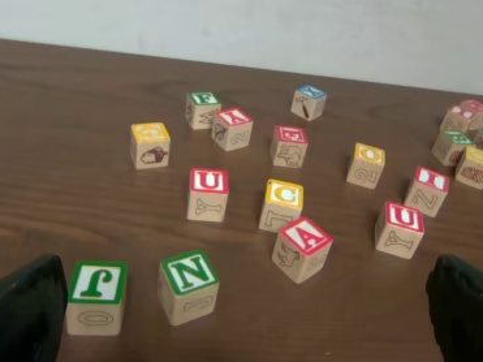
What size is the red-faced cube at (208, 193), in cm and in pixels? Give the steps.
Physical size ≈ 4.2 cm
Endpoints: (206, 221), (210, 169)
Apparent size = √((210 − 206)² + (221 − 169)²) = 52 px
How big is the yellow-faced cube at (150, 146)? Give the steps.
Physical size ≈ 4.1 cm
Endpoints: (150, 123), (150, 167)
Apparent size = 167 − 123 = 44 px
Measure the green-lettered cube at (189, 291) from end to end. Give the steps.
Physical size ≈ 4.0 cm
Endpoints: (178, 256), (198, 316)
Apparent size = √((198 − 178)² + (316 − 256)²) = 63 px
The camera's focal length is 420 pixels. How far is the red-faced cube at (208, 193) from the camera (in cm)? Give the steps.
Depth = focal length × physical size ÷ apparent size = 420 × 4.2 ÷ 52 = 33.9 cm
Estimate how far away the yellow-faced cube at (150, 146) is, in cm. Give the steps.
Depth = focal length × physical size ÷ apparent size = 420 × 4.1 ÷ 44 = 39.1 cm
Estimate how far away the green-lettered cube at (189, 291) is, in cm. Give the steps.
Depth = focal length × physical size ÷ apparent size = 420 × 4.0 ÷ 63 = 26.7 cm
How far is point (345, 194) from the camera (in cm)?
40.4
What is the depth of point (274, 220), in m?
0.340
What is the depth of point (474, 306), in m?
0.074
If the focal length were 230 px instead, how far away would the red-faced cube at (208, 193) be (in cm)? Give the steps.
Depth = focal length × physical size ÷ apparent size = 230 × 4.2 ÷ 52 = 18.6 cm
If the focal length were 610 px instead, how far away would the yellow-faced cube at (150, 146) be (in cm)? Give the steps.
Depth = focal length × physical size ÷ apparent size = 610 × 4.1 ÷ 44 = 56.8 cm
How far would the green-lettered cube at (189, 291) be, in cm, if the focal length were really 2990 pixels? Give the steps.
Depth = focal length × physical size ÷ apparent size = 2990 × 4.0 ÷ 63 = 189.8 cm
